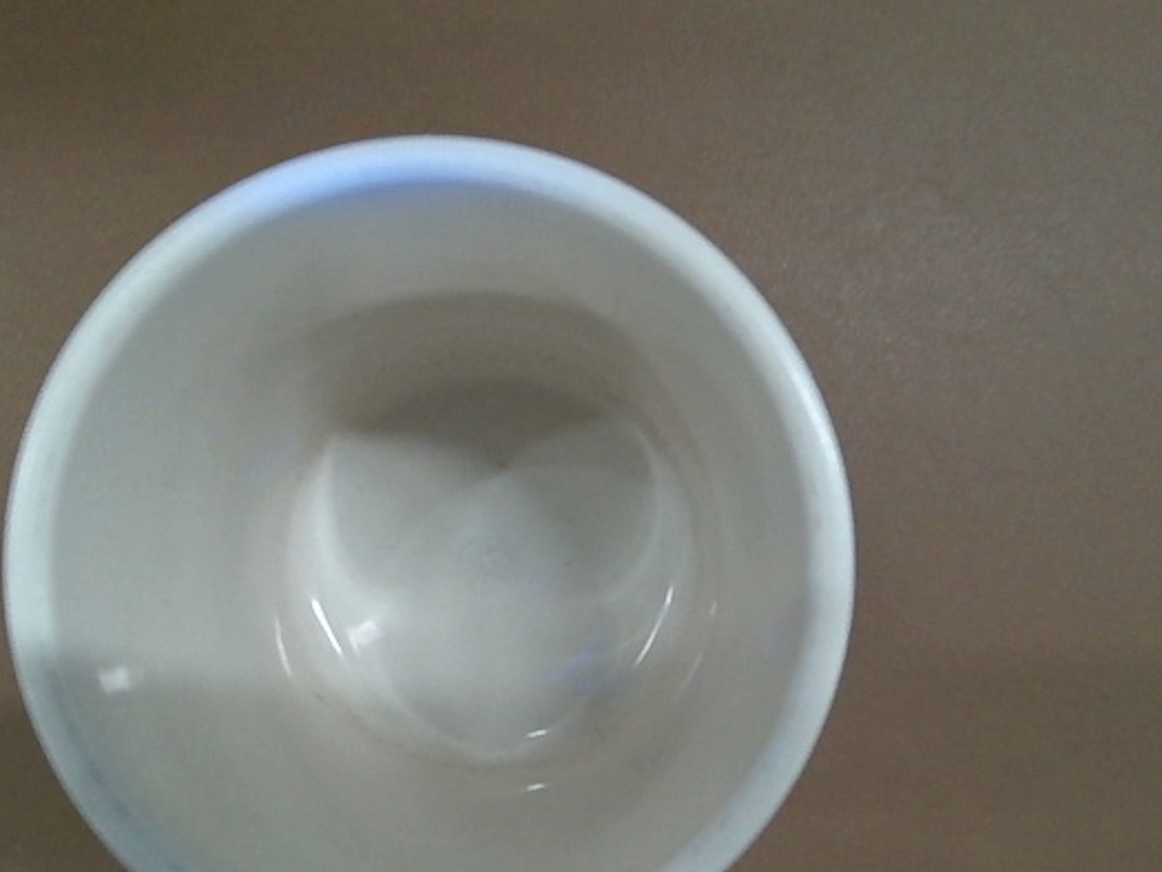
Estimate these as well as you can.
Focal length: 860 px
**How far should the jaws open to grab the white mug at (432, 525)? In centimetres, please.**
Roughly 9.4 cm.

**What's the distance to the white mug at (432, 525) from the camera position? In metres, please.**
Roughly 0.182 m.

